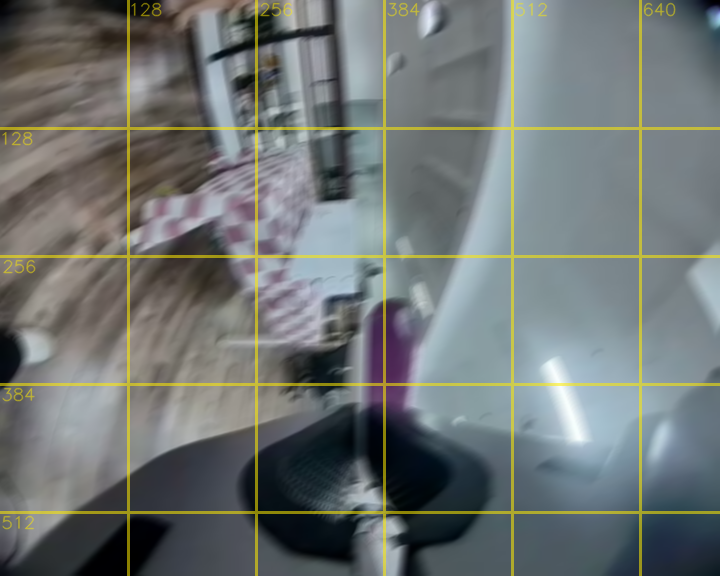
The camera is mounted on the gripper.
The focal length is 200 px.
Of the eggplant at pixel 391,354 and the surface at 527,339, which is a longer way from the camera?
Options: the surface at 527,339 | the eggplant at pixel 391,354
the surface at 527,339
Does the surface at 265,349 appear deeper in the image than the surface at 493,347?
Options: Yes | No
No
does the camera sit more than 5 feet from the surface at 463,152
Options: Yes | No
Yes
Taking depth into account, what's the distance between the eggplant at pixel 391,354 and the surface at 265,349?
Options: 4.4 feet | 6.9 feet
6.9 feet
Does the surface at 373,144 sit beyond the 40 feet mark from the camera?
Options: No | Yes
No
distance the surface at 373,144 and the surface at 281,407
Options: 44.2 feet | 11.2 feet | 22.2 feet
22.2 feet
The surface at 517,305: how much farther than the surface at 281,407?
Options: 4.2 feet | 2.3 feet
2.3 feet
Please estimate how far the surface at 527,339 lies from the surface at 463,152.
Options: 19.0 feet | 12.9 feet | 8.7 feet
12.9 feet
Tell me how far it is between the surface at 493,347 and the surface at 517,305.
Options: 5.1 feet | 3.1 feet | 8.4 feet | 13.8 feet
3.1 feet
